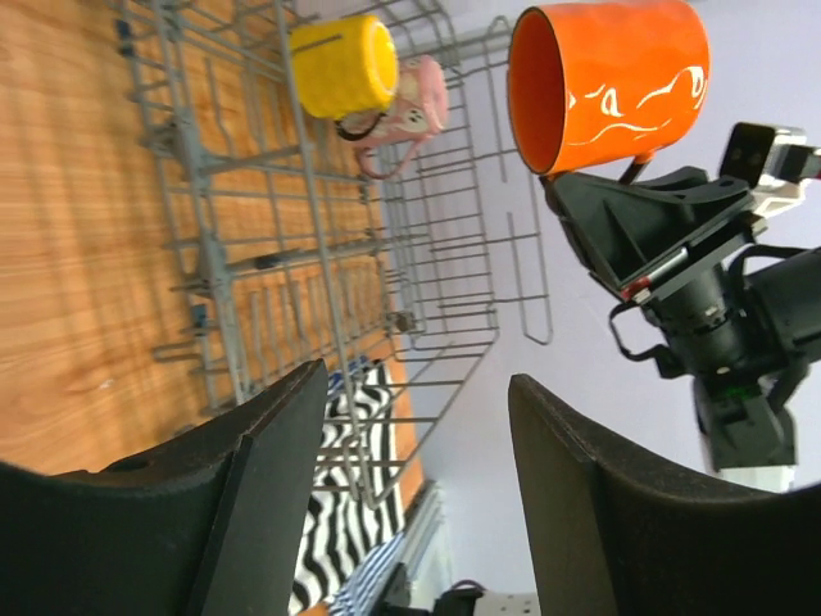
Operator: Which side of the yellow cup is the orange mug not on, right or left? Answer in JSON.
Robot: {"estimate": "left"}
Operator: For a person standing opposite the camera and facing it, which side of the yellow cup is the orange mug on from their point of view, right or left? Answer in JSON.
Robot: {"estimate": "left"}
